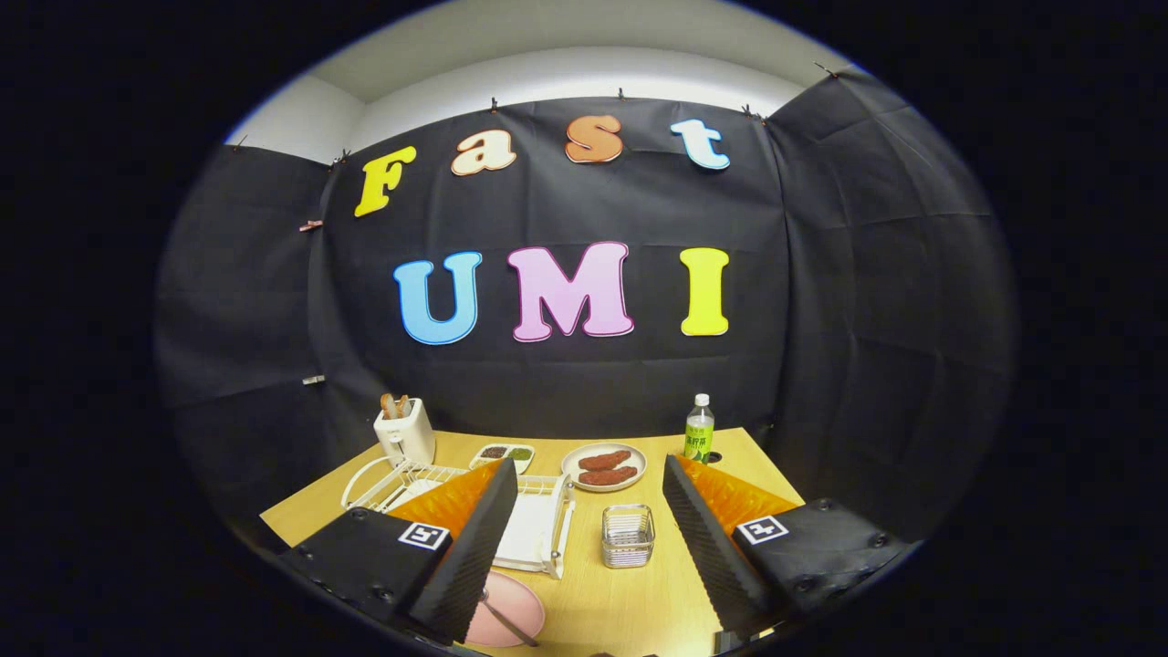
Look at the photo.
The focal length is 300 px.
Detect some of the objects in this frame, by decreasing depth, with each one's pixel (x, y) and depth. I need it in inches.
colorful foam letter: [704, 318]; 34.5 in
colorful foam letter: [597, 281]; 33.5 in
colorful foam letter: [411, 277]; 32.8 in
colorful foam letter: [593, 139]; 31.1 in
colorful foam letter: [696, 138]; 31.0 in
colorful foam letter: [489, 150]; 30.9 in
colorful foam letter: [384, 173]; 30.5 in
brown steak: [609, 461]; 26.6 in
white toaster: [411, 436]; 24.2 in
brown steak: [605, 477]; 23.8 in
green labeled bottle: [700, 422]; 22.9 in
white dish rack: [535, 537]; 16.3 in
wire mesh basket: [628, 530]; 15.8 in

